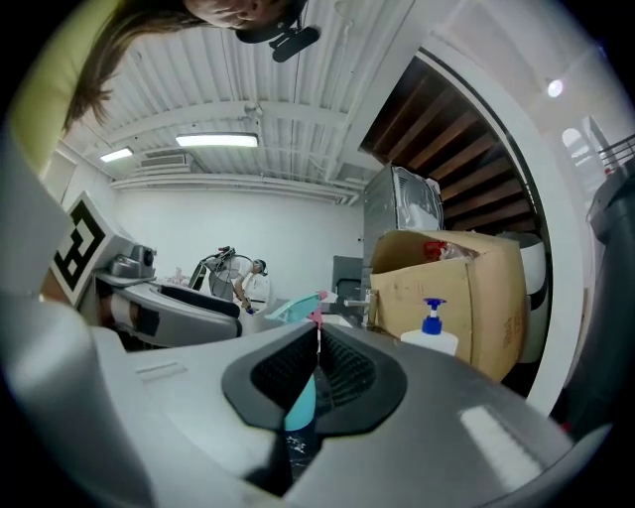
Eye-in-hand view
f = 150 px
Which sits further from the lens, point (x=354, y=264) or point (x=417, y=255)? point (x=354, y=264)
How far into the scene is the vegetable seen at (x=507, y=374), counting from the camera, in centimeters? Not in frame
From the camera's point of view, is point (x=352, y=248) or point (x=416, y=285) farther away? point (x=352, y=248)
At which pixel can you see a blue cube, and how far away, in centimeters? Not in the image
